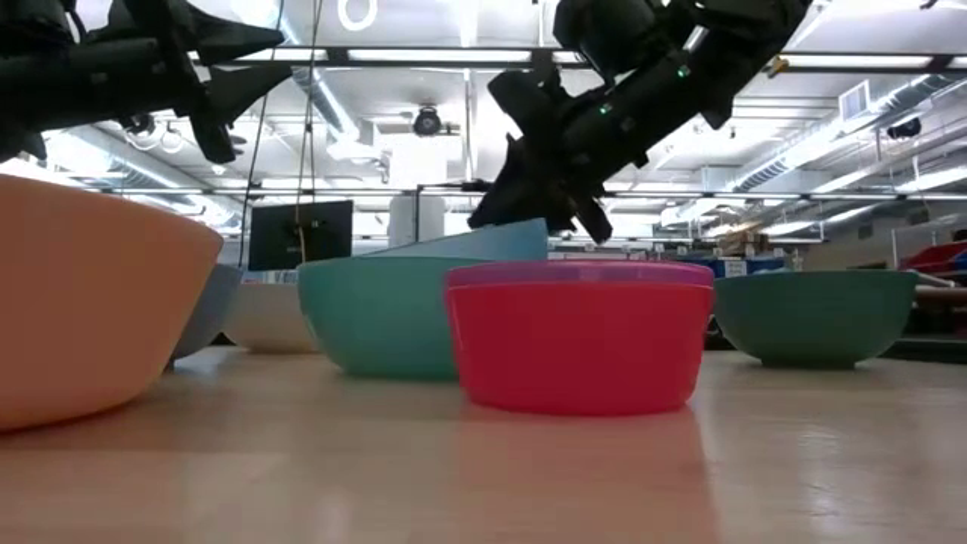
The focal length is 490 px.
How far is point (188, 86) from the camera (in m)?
0.420
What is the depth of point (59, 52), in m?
0.376
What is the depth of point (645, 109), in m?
0.366
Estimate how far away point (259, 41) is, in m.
0.418
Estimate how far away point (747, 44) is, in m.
0.358
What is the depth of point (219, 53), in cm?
40.0
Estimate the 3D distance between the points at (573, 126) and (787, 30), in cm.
16.6
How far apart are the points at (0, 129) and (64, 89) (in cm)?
5.2
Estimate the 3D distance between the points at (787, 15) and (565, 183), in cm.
19.8
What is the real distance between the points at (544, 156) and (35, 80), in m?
0.381
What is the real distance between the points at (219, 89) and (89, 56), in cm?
9.4
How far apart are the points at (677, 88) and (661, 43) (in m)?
0.044
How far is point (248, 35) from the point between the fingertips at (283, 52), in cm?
3.8
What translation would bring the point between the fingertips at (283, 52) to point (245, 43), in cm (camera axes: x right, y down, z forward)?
-1.5, 1.1, -4.1
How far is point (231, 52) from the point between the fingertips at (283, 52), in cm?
5.4
